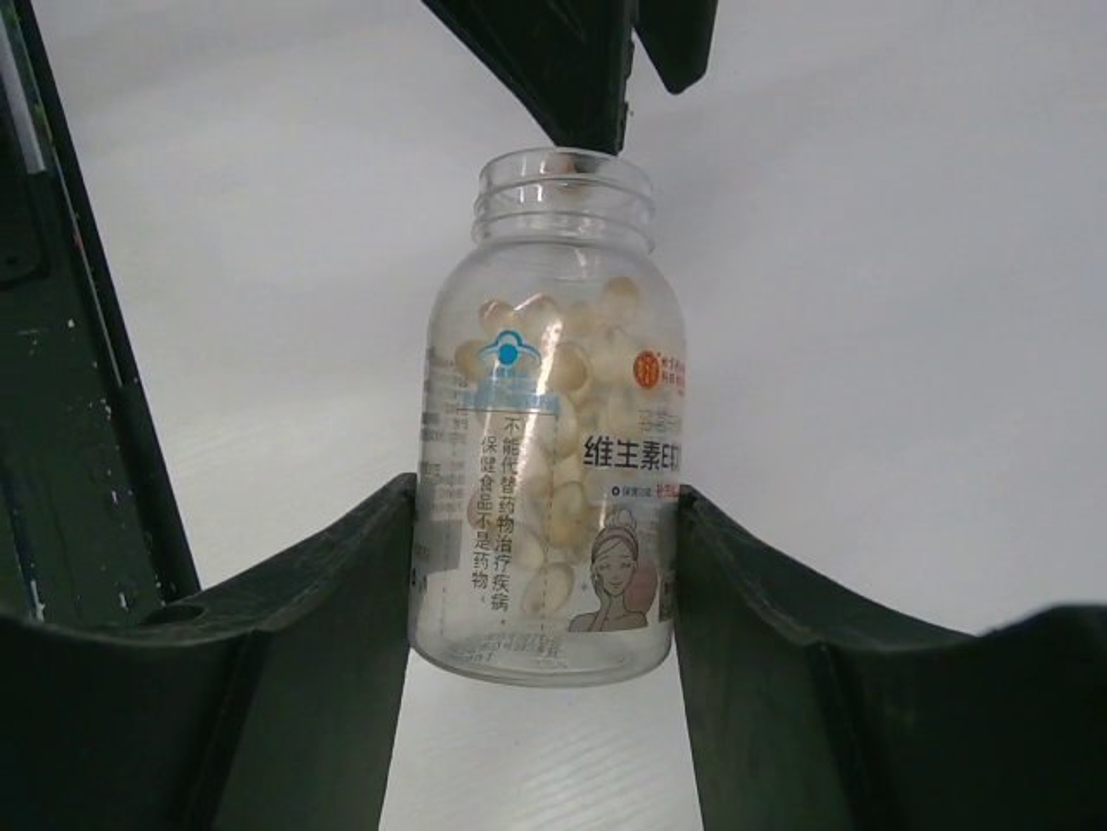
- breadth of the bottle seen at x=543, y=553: 4.4 cm
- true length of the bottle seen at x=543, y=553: 8.9 cm
